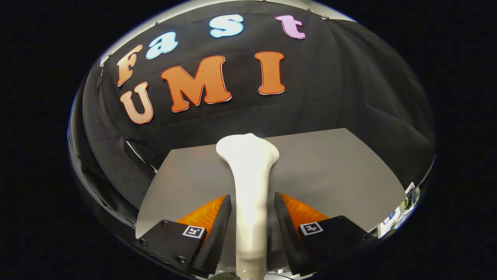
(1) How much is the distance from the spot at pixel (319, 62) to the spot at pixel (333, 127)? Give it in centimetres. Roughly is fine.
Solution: Looks like 64 centimetres.
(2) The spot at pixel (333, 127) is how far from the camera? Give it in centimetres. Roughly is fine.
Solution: The spot at pixel (333, 127) sits about 92 centimetres away.
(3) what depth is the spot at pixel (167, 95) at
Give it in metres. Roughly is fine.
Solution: The camera is 0.51 metres from the spot at pixel (167, 95).
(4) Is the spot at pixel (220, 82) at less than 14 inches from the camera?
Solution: No.
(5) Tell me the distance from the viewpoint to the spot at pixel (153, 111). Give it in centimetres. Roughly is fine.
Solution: 53 centimetres or so.
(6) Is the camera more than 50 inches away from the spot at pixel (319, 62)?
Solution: No.
